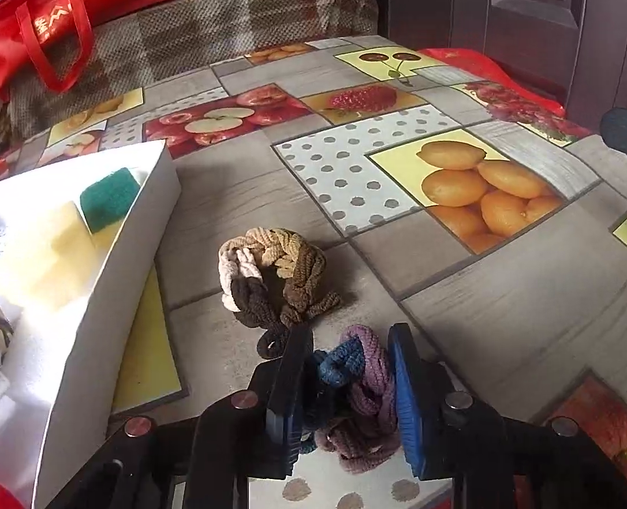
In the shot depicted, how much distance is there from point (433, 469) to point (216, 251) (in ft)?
0.540

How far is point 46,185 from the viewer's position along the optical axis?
225 mm

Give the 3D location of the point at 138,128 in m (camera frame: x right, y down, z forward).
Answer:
(-0.196, -0.137, 0.343)

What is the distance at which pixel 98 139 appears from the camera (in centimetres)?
34.4

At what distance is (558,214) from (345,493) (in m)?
0.207

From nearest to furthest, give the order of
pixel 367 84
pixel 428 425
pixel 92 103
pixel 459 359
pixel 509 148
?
pixel 428 425 < pixel 459 359 < pixel 509 148 < pixel 367 84 < pixel 92 103

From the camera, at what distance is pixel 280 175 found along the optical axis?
0.245m

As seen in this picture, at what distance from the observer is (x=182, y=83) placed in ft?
1.416

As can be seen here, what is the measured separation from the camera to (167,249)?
0.203 meters

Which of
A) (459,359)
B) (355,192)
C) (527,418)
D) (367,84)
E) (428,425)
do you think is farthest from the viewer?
(367,84)

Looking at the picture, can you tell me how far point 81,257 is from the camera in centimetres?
15.0

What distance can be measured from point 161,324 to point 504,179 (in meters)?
0.235

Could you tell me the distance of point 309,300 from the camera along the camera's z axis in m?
0.152

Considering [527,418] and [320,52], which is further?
[320,52]

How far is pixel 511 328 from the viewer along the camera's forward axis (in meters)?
0.145

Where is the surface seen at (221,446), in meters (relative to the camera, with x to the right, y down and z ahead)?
(-0.020, 0.039, 0.064)

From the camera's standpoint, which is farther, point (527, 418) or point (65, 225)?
point (65, 225)

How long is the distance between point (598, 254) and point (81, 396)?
275 millimetres

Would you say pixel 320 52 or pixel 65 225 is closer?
pixel 65 225

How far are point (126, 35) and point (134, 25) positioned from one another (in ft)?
0.074

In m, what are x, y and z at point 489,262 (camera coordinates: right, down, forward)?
(0.094, 0.005, 0.174)

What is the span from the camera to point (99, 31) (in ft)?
1.436
